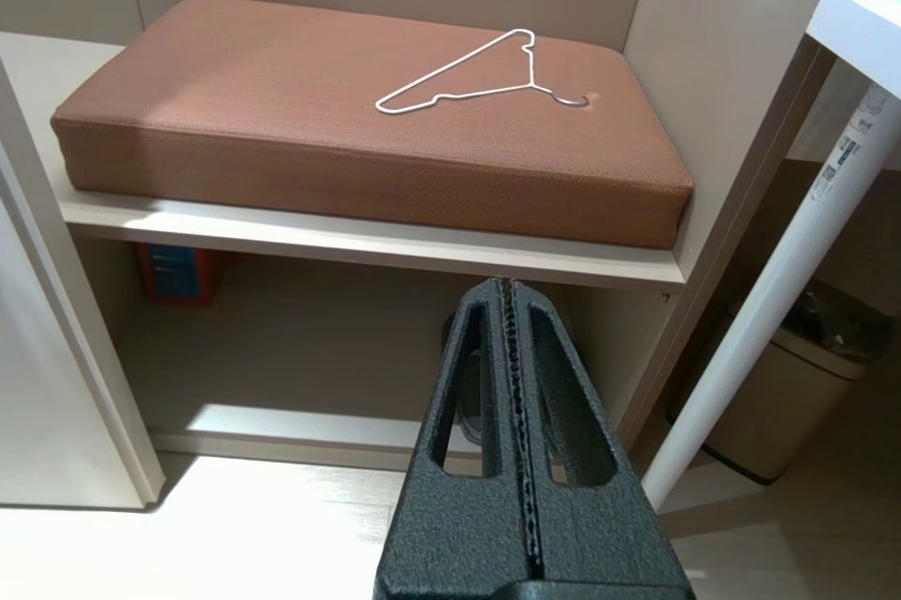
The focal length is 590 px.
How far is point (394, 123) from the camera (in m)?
0.642
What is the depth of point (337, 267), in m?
1.135
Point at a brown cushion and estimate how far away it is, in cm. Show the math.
Location: (225, 115)
Opposite edges: (80, 86), (672, 146)
Apparent size = √((672 − 80)² + (146 − 86)²) = 595 px
Physical size ≈ 65.9 cm
Depth = focal length × physical size / apparent size = 590 × 65.9 / 595 = 65.3 cm
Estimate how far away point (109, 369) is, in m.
0.669
